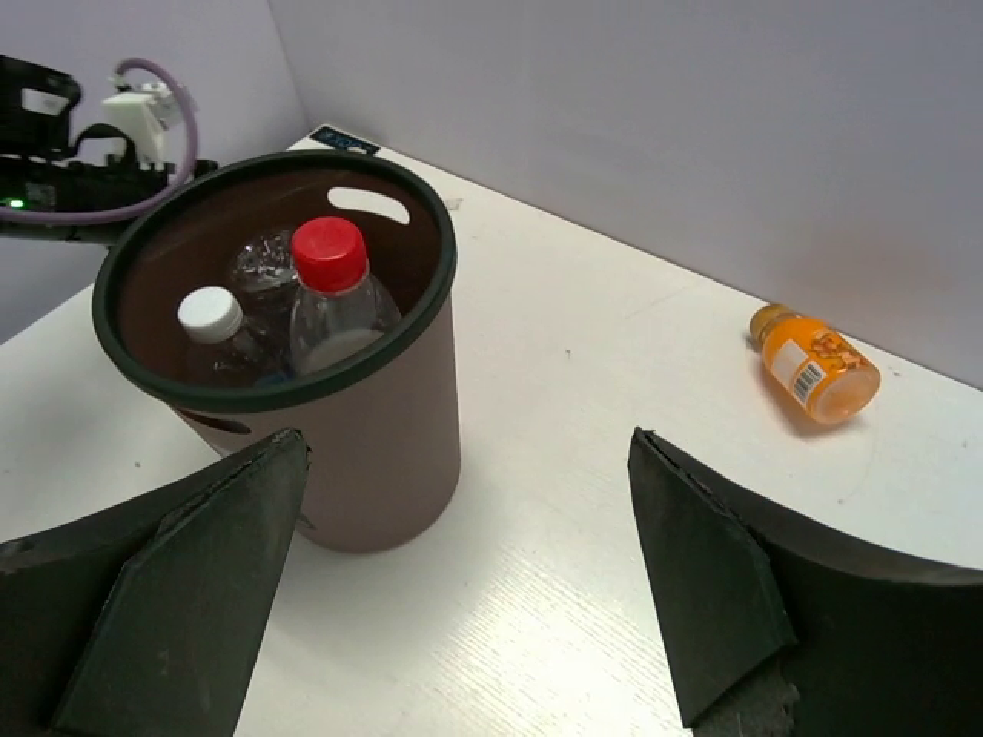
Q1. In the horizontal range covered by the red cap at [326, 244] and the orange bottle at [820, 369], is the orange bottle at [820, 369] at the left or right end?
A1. Right

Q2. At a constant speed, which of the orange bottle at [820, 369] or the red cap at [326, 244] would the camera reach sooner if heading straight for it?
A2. The red cap

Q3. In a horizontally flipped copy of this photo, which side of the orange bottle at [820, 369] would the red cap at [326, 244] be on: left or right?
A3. Right

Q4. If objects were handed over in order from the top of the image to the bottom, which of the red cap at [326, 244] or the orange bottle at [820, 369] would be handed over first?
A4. The red cap

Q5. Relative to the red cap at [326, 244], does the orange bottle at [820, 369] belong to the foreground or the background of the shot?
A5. The background

